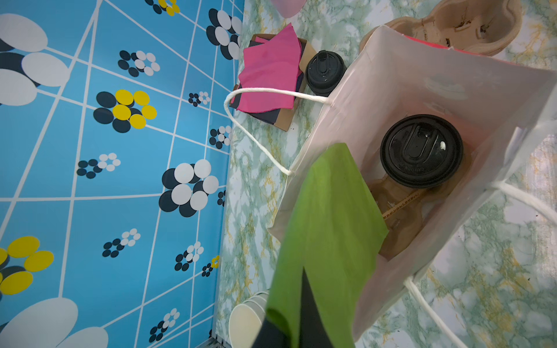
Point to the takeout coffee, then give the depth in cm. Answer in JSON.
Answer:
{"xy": [421, 151], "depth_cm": 23.7}

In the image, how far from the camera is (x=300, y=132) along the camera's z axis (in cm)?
50.9

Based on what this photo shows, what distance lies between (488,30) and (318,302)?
17.18 inches

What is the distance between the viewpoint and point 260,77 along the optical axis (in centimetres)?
53.5

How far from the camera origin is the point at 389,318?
14.06 inches

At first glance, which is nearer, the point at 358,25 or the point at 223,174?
the point at 358,25

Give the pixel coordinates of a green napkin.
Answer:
[328,235]

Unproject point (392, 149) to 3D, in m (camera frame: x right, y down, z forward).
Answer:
(0.136, -0.014, 0.260)

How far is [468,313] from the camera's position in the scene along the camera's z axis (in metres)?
0.301

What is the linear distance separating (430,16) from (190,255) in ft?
2.517

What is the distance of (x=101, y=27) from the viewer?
420mm

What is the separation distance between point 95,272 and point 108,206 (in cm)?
13.0

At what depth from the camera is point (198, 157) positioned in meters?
0.605

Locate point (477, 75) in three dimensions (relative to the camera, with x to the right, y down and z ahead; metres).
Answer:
(0.139, -0.060, 0.145)

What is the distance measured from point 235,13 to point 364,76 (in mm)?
725

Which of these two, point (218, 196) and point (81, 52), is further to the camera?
point (218, 196)

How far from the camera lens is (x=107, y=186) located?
17.03 inches

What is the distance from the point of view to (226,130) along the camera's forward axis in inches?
26.94

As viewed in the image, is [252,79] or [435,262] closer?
[435,262]
